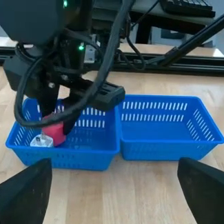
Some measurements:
how far do the fingers have to go forward to get to the red block @ (x=54, y=132)
(in cm) Just the number.
21.4
How far laterally do the gripper fingers have to travel to be aligned with the red block @ (x=54, y=132) in cm? Just the number. Use signs: + is right.
-6.9
